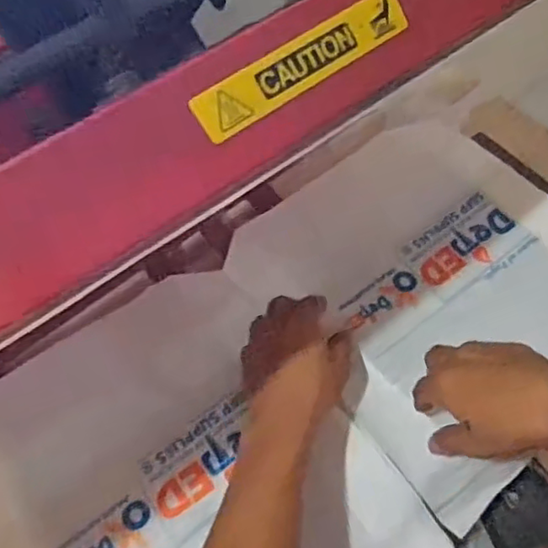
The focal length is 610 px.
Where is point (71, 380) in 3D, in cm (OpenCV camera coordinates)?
(-18.8, 10.9, 67.4)

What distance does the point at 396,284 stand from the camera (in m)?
0.62

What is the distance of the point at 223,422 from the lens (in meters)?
0.59

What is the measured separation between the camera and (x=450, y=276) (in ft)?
2.02

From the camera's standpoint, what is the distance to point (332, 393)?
19.09 inches

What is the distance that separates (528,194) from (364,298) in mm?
217

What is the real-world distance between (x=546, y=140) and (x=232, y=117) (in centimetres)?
70.6

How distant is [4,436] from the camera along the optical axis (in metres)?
0.65

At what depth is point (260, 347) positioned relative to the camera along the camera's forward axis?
21.51 inches

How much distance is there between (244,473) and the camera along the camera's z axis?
1.401 ft

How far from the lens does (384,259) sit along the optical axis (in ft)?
2.10

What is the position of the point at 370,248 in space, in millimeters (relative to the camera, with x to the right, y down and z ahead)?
(110, -26, 652)

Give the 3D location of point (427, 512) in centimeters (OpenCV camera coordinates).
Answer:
(14.0, 21.4, 52.7)

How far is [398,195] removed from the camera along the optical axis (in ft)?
2.22
